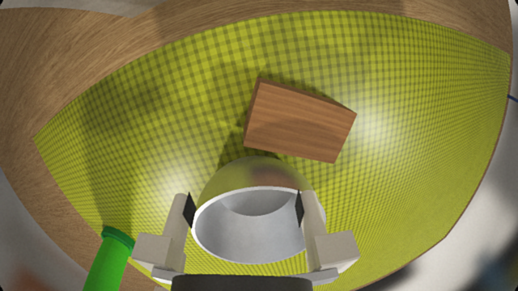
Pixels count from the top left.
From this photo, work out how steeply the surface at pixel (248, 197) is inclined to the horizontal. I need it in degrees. 0°.
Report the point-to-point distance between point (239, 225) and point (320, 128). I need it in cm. 17cm.
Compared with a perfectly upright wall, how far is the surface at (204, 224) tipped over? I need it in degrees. 6°.
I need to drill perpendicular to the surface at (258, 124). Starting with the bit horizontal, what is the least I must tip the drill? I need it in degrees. 90°.
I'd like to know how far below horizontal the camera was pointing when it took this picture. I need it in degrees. 62°.
